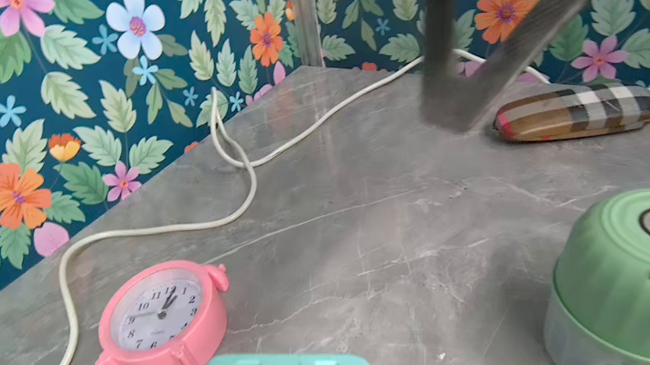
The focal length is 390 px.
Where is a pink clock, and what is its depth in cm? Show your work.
Position in the image: (161, 329)
Edges: (100, 323), (225, 329)
Size in pixels = sqrt((225 - 100)**2 + (329 - 323)**2) = 125 px
True size ~ 10.8 cm
Distance = focal length * true size / size in pixels = 390 * 10.8 / 125 = 33.7 cm
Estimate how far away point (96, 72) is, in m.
0.51
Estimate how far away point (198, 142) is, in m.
0.66
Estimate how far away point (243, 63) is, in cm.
69.0
